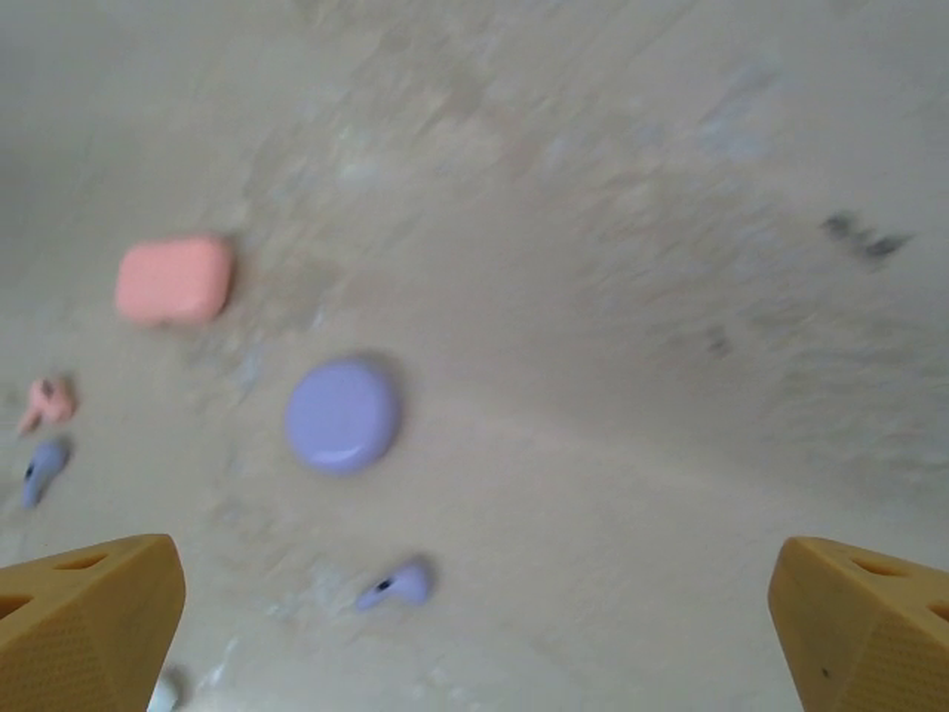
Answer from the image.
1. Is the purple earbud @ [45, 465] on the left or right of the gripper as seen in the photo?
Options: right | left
left
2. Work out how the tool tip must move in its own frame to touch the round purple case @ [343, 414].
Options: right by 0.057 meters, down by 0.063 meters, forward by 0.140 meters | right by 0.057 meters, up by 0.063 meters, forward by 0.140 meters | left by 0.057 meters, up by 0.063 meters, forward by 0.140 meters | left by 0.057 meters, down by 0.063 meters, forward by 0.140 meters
left by 0.057 meters, down by 0.063 meters, forward by 0.140 meters
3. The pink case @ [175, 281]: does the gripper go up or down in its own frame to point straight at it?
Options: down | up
down
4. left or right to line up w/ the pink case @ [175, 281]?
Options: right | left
left
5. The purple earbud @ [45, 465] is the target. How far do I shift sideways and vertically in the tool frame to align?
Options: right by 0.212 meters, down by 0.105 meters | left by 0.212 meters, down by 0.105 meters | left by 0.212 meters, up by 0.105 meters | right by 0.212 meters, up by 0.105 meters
left by 0.212 meters, down by 0.105 meters
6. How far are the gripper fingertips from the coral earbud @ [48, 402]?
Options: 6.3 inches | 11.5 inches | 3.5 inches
11.5 inches
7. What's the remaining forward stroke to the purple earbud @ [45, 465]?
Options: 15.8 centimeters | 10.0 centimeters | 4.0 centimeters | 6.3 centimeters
15.8 centimeters
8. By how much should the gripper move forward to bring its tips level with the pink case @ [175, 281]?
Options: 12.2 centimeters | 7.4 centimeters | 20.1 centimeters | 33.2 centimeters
20.1 centimeters
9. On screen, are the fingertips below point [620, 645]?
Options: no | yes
no
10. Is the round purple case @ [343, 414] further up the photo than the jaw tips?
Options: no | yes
yes
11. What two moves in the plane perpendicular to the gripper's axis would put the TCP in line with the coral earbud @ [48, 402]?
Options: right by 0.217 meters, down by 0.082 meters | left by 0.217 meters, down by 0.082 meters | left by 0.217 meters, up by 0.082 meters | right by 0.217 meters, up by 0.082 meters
left by 0.217 meters, down by 0.082 meters
